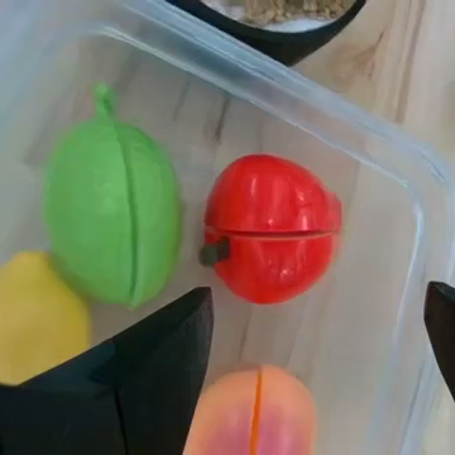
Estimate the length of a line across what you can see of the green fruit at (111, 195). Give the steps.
Real size ≈ 4.4 cm
Edge pixels: (44, 195), (178, 195)
Apparent size = 178 − 44 = 134 px
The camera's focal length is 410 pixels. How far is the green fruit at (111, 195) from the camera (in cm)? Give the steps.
Distance from the camera = focal length × real size ÷ apparent size = 410 × 4.4 ÷ 134 = 13.5 cm
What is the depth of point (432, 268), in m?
0.236
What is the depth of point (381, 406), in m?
0.213
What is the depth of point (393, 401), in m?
0.216
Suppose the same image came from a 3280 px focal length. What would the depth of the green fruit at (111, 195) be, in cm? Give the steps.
Distance from the camera = focal length × real size ÷ apparent size = 3280 × 4.4 ÷ 134 = 107.7 cm
